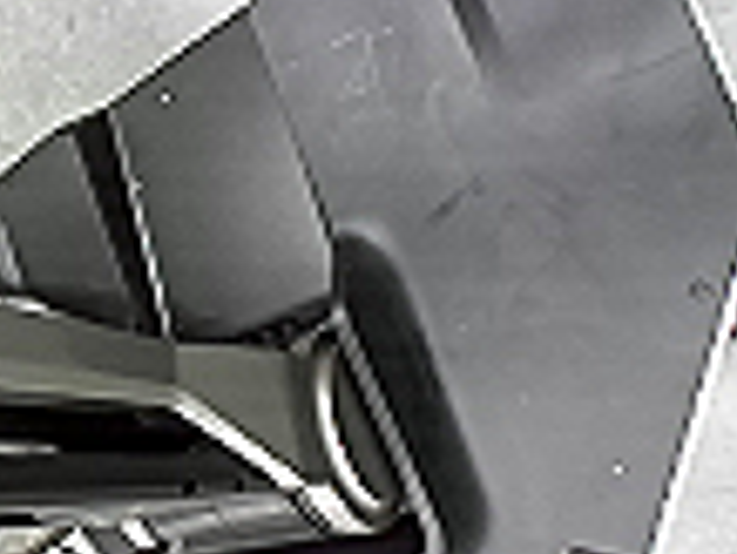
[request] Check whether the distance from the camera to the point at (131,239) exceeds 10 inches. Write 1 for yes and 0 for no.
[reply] 1
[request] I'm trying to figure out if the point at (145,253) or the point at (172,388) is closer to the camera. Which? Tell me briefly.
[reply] The point at (172,388), it seems.
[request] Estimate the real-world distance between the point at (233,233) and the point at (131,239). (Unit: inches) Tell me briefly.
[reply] roughly 3.8 inches
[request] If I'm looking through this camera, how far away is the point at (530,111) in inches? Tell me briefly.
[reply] Roughly 14.0 inches.
